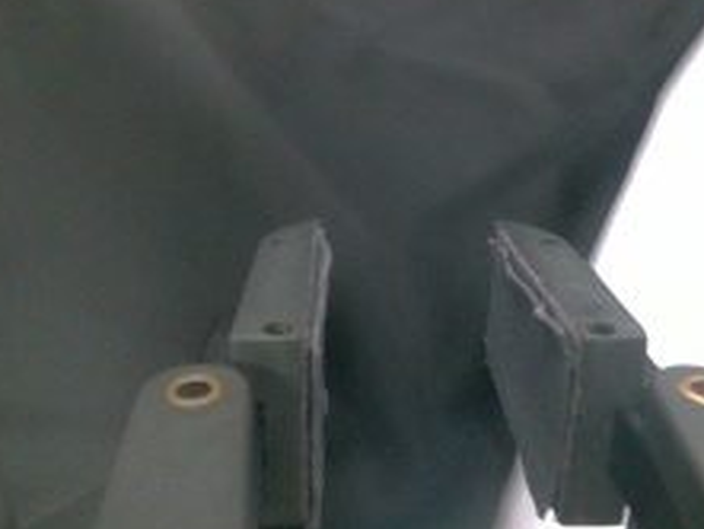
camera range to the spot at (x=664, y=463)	64 millimetres
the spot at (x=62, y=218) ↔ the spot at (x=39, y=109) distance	29 millimetres
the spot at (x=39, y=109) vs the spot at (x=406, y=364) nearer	The spot at (x=406, y=364)
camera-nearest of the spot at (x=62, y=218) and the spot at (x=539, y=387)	The spot at (x=539, y=387)
